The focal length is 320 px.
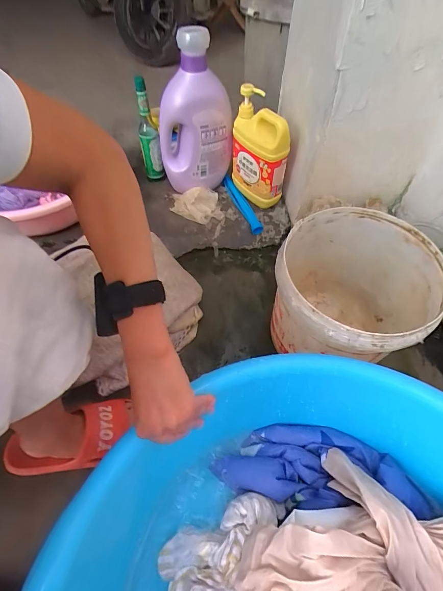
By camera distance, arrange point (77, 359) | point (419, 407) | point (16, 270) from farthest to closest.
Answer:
point (419, 407)
point (77, 359)
point (16, 270)

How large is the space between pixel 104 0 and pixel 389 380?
6.544ft

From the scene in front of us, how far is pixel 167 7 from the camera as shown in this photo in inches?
54.93

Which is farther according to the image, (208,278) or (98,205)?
(208,278)

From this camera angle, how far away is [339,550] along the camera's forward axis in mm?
322

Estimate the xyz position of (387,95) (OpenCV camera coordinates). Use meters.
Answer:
(0.296, -0.359, 0.569)

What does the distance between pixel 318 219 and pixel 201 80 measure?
1.309 feet

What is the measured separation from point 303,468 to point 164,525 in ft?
0.682

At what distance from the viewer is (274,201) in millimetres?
800

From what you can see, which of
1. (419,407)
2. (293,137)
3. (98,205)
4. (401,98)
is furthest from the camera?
(293,137)

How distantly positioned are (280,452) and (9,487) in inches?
16.82

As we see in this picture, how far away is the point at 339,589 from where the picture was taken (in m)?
0.309

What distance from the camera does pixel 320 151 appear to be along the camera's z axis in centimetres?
64.5

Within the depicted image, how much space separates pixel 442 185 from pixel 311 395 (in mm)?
511

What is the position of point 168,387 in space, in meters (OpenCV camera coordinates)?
(-0.055, 0.095, 0.329)

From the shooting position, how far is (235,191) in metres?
0.857

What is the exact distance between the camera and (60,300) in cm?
29.9

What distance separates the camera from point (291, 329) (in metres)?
0.533

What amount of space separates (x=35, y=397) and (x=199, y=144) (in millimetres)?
652

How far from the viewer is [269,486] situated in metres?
0.442

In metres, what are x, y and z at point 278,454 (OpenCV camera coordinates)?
(0.084, 0.235, 0.470)

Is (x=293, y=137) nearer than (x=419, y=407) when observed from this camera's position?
No

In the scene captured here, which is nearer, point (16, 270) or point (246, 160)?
point (16, 270)
